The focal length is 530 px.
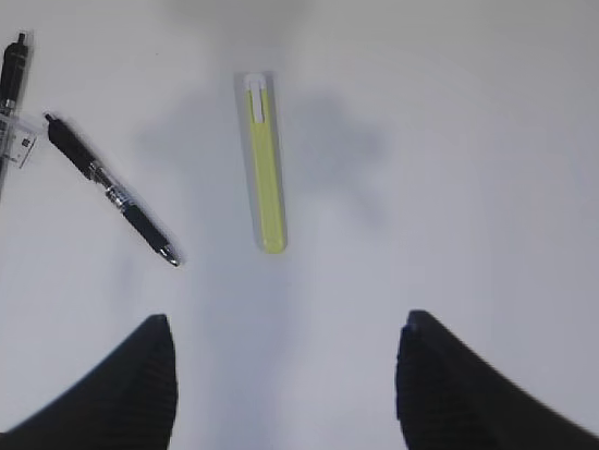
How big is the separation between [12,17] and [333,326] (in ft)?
1.093

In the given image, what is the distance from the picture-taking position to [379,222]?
1.233 ft

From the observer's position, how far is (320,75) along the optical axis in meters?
0.384

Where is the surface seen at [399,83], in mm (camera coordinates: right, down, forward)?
(71, -100, 380)

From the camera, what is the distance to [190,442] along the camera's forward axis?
37.7 cm

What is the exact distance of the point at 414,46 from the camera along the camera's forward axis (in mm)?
380

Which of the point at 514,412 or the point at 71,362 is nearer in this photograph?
the point at 514,412

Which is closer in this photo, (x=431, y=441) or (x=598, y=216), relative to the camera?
(x=431, y=441)

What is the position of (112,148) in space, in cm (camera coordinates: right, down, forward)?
(-13.8, -5.6, 39.1)

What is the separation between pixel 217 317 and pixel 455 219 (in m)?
0.181

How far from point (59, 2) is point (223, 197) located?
0.640 feet

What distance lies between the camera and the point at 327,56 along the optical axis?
1.259 feet

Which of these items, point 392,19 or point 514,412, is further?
point 392,19

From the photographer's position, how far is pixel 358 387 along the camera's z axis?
372 mm

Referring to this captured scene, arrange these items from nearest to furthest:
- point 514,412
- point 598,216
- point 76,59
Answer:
point 514,412, point 598,216, point 76,59

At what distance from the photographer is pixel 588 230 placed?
1.202 feet

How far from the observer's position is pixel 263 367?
14.82 inches

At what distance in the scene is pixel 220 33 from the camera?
39.0 centimetres

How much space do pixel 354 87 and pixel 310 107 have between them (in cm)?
3.4

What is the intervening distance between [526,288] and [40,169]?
0.356 meters

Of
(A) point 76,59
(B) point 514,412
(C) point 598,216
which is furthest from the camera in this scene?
(A) point 76,59

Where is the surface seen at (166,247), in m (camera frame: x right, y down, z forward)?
(-0.095, 0.016, 0.377)

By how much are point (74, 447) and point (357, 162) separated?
325mm
